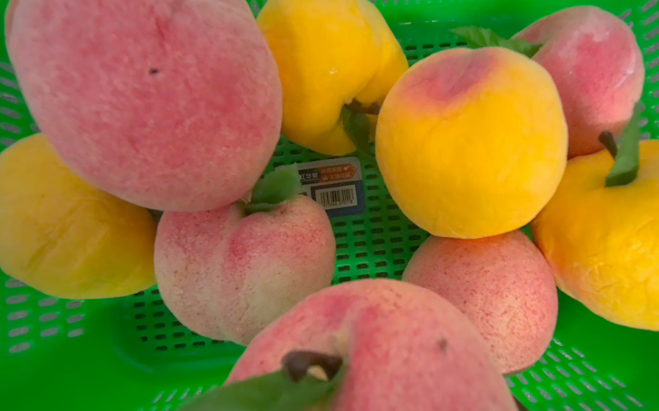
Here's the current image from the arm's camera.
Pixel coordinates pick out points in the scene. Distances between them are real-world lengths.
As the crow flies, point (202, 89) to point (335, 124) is 72 millimetres.
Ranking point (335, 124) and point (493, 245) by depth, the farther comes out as point (335, 124).
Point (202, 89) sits 92 millimetres from the camera.
